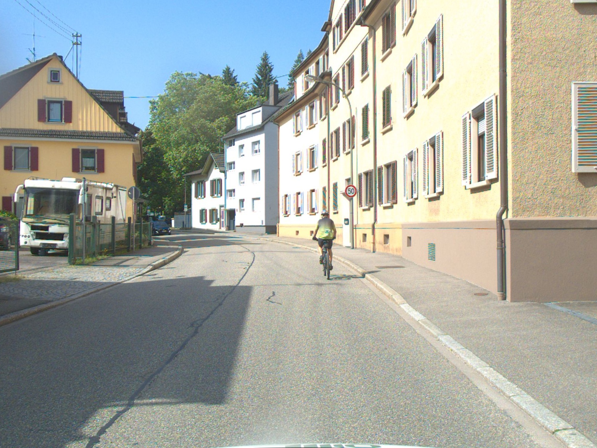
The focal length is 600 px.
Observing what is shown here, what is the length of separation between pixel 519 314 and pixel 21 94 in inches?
1277

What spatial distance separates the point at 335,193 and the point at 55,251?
50.1 ft

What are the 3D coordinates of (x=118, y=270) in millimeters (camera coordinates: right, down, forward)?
(-6030, 1481, 20256)

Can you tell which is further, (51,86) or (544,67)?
(51,86)

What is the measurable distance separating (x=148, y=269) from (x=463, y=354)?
15.6 metres

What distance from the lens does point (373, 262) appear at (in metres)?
20.7

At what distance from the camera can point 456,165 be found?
14502mm

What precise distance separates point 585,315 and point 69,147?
104 ft

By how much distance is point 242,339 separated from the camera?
7.97 metres

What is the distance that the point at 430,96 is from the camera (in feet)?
57.2

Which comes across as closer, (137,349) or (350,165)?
(137,349)

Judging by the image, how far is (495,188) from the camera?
11.6m

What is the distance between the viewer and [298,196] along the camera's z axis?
45.2 metres

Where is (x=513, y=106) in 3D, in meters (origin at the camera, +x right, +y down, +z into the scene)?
(3.80, -1.97, 10.63)

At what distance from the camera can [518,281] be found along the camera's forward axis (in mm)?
10529

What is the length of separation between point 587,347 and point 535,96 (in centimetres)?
503

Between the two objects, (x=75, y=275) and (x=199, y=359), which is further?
(x=75, y=275)

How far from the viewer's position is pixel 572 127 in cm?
1060

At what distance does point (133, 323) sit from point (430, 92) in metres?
11.0

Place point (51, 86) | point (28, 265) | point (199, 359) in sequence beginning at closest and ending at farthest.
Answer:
point (199, 359) → point (28, 265) → point (51, 86)

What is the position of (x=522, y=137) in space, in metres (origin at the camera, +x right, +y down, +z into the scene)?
(3.96, -1.44, 10.59)

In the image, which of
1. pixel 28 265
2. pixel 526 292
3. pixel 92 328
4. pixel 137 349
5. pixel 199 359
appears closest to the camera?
pixel 199 359

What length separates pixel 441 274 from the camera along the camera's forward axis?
15.1 metres
